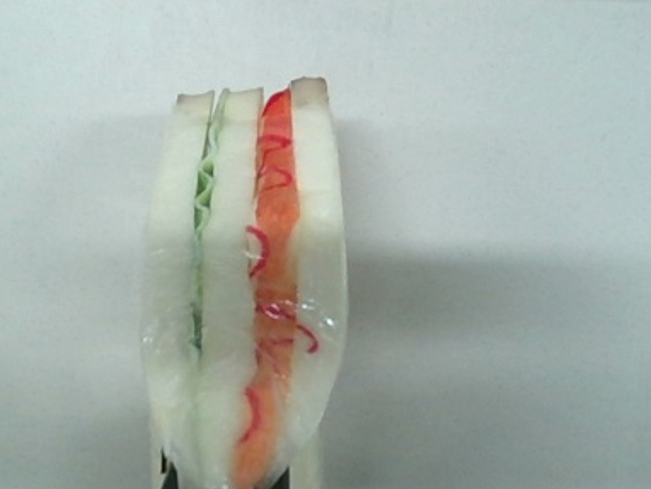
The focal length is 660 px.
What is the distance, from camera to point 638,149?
26.3cm

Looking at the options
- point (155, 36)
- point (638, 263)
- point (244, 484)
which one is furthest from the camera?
point (638, 263)

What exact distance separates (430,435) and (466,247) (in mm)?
80

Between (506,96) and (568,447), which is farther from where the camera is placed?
(568,447)

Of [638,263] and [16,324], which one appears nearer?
[16,324]

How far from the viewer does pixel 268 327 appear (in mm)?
140

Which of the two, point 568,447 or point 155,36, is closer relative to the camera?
point 155,36

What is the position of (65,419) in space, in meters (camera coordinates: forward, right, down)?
(0.257, -0.105, 0.071)

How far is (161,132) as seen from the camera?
24.3 centimetres

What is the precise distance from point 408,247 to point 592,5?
11.1 cm

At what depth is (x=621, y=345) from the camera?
0.906 feet

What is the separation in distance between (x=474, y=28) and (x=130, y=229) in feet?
0.48

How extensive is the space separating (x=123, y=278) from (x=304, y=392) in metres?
0.14

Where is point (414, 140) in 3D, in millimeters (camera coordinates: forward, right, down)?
(253, 33, -39)

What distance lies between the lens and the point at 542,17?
0.25m

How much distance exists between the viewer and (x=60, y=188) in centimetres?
24.2

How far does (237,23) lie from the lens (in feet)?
0.78

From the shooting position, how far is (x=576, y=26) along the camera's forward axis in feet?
0.83

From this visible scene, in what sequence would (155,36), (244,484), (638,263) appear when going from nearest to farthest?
1. (244,484)
2. (155,36)
3. (638,263)

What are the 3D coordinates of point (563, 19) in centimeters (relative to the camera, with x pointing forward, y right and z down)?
(25.1, 8.7, -8.3)

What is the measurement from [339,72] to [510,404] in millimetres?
151

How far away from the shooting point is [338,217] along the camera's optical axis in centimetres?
15.4

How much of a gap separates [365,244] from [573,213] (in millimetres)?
82
